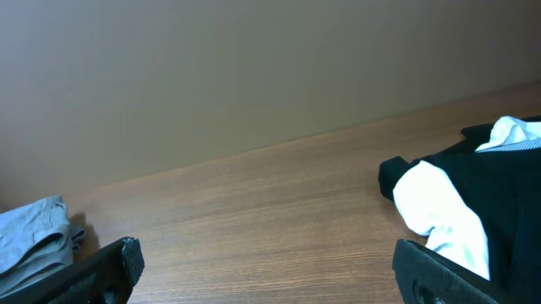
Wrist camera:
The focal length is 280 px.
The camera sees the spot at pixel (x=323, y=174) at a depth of 0.47 m.
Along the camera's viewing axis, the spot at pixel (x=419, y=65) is 0.52 m out.
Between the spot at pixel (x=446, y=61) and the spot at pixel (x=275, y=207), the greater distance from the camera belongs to the spot at pixel (x=446, y=61).
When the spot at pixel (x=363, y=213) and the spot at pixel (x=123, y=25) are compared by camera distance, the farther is the spot at pixel (x=123, y=25).
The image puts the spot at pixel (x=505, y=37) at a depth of 0.48 m.
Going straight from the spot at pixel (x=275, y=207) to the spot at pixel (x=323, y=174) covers 0.10 m.
